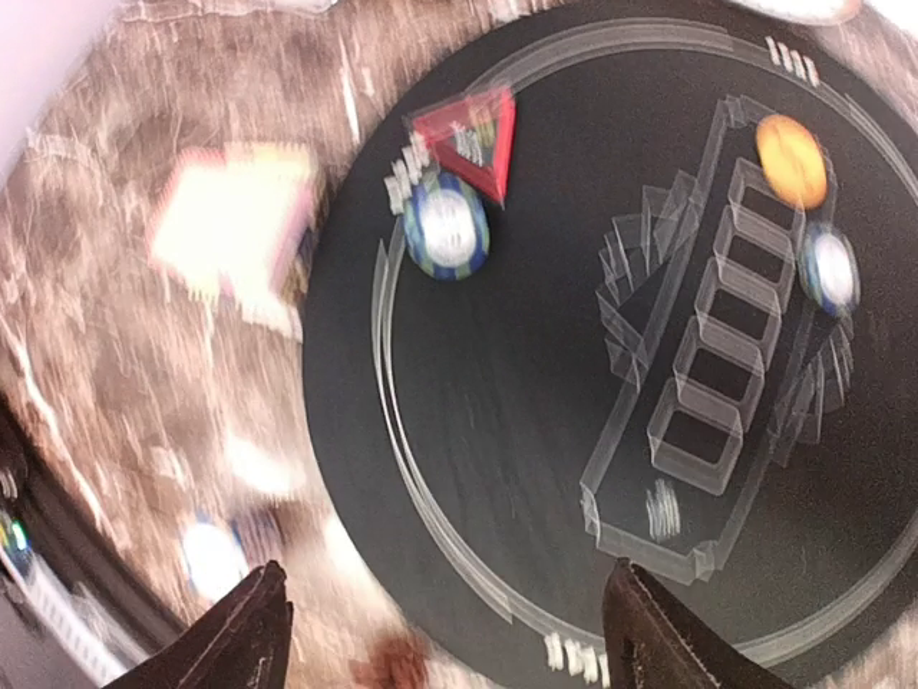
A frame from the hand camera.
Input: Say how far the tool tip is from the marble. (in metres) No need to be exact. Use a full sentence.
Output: The distance from the fingertips to the marble is 0.26 meters.
